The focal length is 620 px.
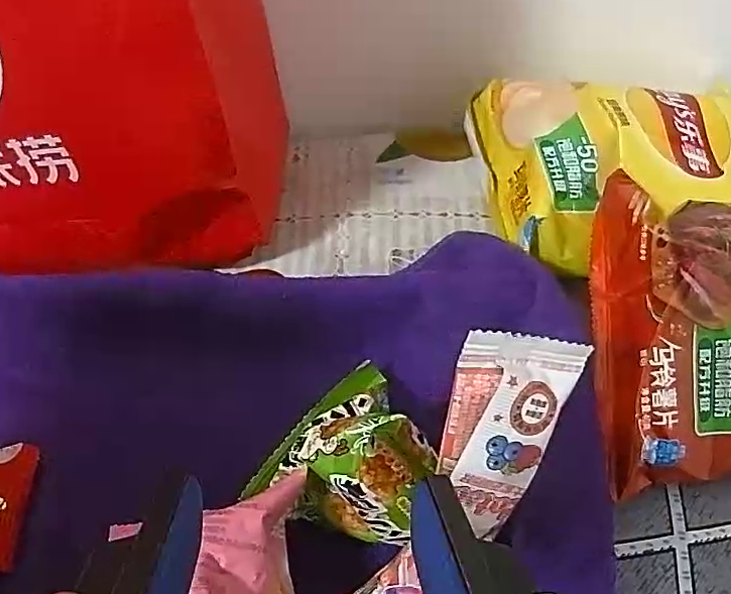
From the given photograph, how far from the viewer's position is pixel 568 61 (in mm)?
327

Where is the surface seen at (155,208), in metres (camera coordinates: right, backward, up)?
(-0.088, -0.251, 0.038)

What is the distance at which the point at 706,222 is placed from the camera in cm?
21.1

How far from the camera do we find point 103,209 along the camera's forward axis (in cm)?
25.0

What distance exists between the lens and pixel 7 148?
0.712 ft

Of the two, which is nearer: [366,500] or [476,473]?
[476,473]

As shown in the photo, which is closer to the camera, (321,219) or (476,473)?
(476,473)

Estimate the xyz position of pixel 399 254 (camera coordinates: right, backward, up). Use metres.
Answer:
(0.017, -0.301, 0.021)

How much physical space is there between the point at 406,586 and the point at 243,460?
8.9 centimetres

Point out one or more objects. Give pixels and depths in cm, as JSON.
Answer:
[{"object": "red bag", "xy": [13, 30], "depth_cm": 17.1}, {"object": "purple towel", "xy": [134, 353], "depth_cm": 25.5}]

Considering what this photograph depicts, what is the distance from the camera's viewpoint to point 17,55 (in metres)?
0.18

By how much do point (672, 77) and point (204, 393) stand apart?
0.32m

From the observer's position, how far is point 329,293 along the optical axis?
24.6 cm

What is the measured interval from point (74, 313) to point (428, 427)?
0.16 metres

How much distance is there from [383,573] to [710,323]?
14.5cm

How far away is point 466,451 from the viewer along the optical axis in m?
0.15

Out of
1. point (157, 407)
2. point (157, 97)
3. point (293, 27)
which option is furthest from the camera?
point (293, 27)

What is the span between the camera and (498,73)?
33.4 centimetres
